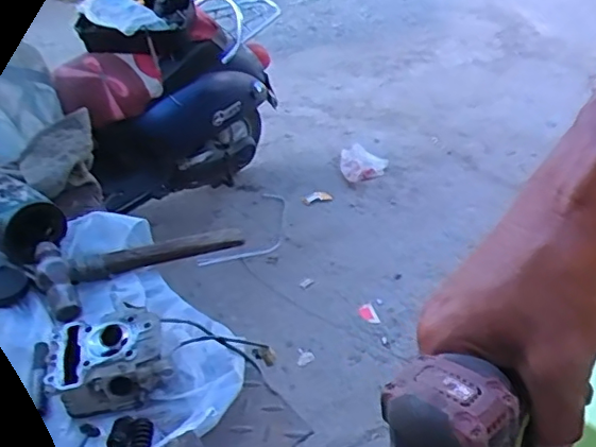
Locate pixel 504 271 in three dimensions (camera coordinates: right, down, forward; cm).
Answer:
(9.6, 2.2, 28.4)

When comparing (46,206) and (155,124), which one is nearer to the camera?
(46,206)

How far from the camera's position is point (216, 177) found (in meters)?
1.97

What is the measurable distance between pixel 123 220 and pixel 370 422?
851mm

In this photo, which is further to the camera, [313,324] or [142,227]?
[313,324]

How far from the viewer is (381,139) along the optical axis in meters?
2.51

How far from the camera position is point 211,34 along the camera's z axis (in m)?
1.64

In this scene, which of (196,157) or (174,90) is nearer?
(174,90)

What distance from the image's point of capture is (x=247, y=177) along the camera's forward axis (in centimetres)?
210.9

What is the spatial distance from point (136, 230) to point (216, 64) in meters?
0.95

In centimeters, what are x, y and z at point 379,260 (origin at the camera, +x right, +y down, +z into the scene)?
(25.2, 11.5, 188.6)

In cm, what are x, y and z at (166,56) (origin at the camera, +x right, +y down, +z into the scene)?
(-33.4, -42.3, 154.8)

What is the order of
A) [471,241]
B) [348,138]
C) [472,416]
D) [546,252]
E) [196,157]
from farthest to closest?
[348,138]
[471,241]
[196,157]
[546,252]
[472,416]

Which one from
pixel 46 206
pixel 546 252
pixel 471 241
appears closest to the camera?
pixel 546 252

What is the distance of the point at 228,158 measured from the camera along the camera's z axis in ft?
6.46

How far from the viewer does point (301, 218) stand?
2033 mm

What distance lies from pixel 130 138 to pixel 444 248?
1.07 meters

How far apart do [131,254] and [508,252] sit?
25.37 inches

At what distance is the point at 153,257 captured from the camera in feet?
2.80

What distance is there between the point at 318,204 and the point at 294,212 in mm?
100

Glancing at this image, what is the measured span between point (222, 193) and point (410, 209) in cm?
64.9

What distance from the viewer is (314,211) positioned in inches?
81.41

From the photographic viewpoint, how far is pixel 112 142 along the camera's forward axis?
1568mm
